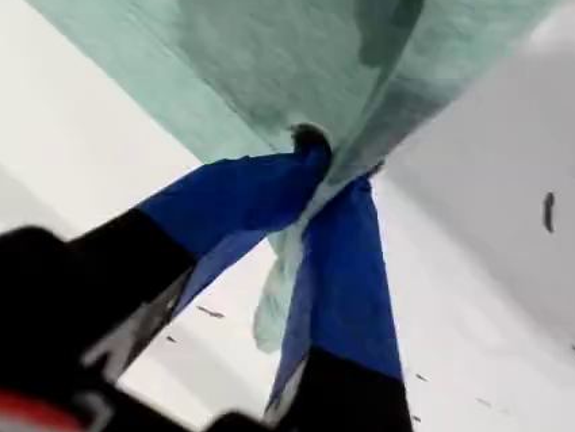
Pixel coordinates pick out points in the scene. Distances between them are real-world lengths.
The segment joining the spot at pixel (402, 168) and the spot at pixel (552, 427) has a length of 11 cm.
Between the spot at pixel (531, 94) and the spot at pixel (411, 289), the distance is 8 cm.
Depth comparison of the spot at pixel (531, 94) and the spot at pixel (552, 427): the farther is the spot at pixel (552, 427).
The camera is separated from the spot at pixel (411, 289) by 20 cm.
